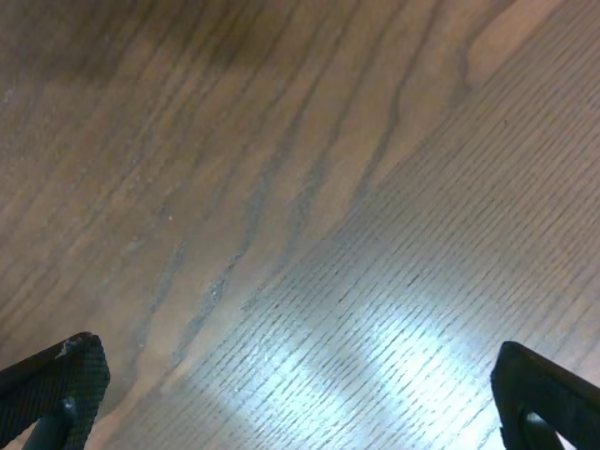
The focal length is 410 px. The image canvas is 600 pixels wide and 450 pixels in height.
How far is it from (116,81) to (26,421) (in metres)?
0.152

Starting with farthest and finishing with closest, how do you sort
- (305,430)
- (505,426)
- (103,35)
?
1. (305,430)
2. (103,35)
3. (505,426)

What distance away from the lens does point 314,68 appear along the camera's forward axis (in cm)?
18.8

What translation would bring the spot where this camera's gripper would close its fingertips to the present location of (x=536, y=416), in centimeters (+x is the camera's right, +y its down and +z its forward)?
(4.8, 0.3, -1.6)

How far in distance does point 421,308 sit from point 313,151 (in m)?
0.103

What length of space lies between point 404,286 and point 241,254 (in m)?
0.087

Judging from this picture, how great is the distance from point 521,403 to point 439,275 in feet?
0.452

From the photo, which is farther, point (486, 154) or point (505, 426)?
point (486, 154)

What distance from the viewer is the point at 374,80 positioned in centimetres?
19.1

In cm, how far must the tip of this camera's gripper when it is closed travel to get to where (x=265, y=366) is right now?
13.2

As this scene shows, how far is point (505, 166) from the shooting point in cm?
20.7

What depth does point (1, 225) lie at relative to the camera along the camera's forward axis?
189 mm

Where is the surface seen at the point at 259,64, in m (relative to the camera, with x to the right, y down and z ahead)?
(-0.019, -0.074, 0.185)

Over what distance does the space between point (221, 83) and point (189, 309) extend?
0.113 m

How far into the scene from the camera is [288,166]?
0.645 ft

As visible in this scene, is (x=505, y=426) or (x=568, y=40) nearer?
(x=505, y=426)

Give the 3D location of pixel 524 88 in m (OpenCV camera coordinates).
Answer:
(0.110, -0.067, 0.199)

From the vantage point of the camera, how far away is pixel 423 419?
23.5 cm

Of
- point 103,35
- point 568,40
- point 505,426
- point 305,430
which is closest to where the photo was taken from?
point 505,426

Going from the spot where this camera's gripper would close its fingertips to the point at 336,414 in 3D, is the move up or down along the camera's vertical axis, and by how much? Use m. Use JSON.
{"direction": "down", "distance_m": 0.073}

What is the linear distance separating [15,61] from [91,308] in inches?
4.68

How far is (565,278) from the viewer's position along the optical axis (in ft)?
0.736

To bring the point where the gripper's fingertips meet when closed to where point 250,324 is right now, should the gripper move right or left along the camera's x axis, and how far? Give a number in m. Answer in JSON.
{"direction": "left", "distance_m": 0.024}

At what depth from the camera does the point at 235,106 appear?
0.188 m

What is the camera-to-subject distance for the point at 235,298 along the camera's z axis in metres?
0.208

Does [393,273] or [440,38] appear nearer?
[440,38]

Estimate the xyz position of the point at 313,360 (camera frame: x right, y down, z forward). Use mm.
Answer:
(7, 74, 220)
